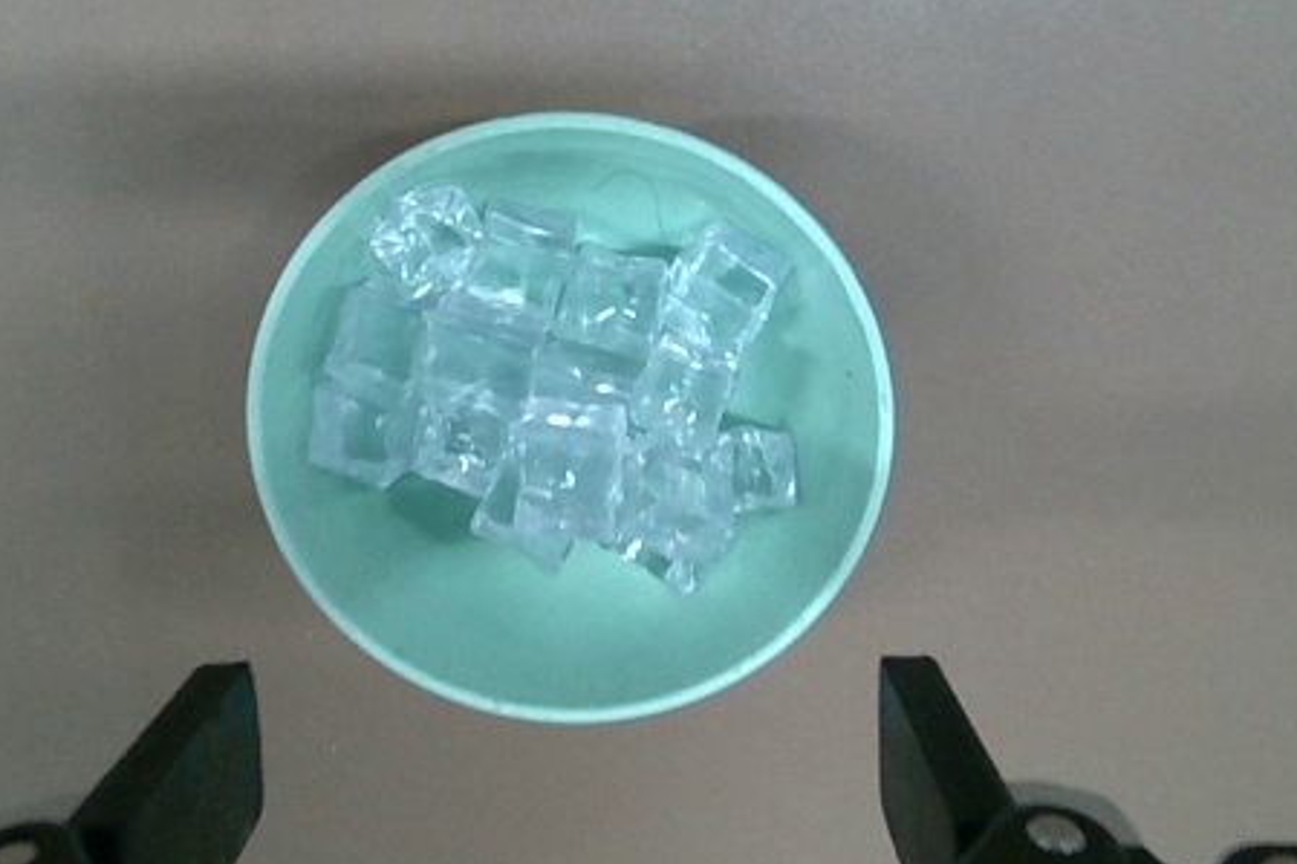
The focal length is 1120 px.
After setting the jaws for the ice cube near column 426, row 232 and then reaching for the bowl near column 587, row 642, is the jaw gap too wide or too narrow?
too narrow
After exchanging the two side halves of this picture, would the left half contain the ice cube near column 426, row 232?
no
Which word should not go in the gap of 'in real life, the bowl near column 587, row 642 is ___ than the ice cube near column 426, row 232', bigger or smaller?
smaller
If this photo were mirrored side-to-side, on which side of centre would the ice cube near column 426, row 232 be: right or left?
right
